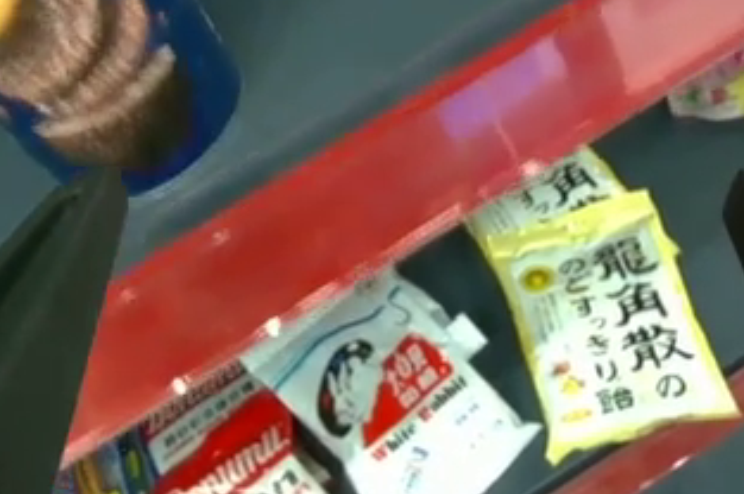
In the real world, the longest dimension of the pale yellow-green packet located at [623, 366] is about 18 centimeters.
